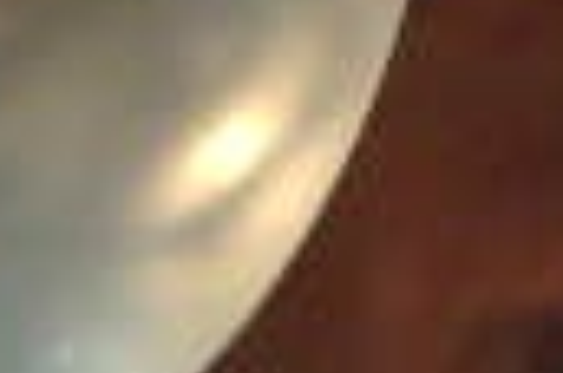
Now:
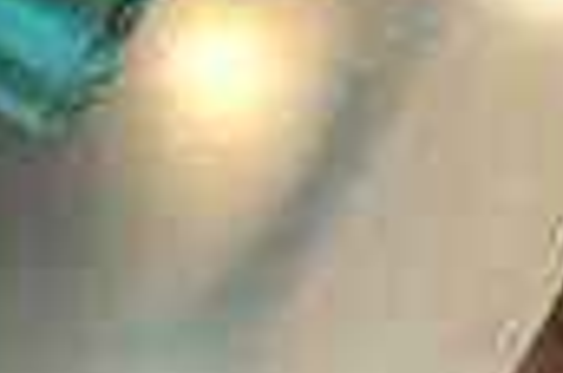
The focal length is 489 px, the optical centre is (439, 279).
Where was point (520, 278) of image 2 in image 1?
[316, 108]
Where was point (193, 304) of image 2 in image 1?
[133, 58]
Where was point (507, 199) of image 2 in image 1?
[304, 49]
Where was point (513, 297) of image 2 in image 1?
[312, 122]
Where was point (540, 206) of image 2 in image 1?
[326, 60]
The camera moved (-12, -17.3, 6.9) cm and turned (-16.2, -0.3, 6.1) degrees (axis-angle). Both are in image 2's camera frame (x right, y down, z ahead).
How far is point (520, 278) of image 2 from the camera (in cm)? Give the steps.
Match in image 1: (316, 108)
Lens distortion: too large to triangulate
Depth by eye ≈ 18.2 cm
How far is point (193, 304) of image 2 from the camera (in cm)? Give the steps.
Match in image 1: (133, 58)
Lens distortion: too large to triangulate
Depth by eye ≈ 12.6 cm
